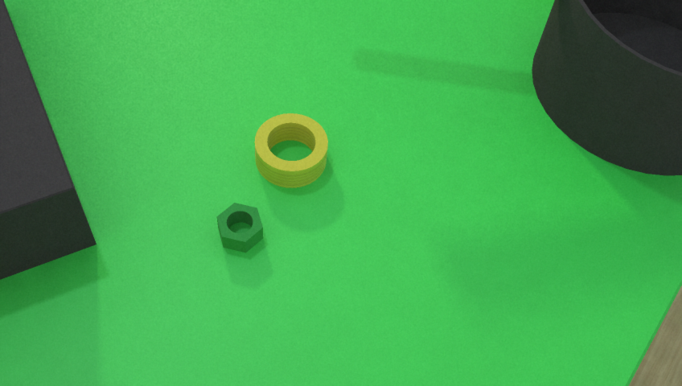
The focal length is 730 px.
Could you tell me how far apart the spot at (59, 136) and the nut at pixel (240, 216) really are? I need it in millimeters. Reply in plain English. Measured in 3D, the distance from the spot at (59, 136) to the nut at pixel (240, 216) is 141 millimeters.
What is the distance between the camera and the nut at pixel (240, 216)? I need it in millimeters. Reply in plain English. The camera sees the nut at pixel (240, 216) at a depth of 463 millimeters.
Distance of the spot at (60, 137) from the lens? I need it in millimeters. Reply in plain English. The camera is separated from the spot at (60, 137) by 496 millimeters.
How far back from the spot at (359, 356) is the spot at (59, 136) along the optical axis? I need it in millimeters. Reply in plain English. Subtracting the depth of the spot at (359, 356) from that of the spot at (59, 136) gives 72 millimeters.
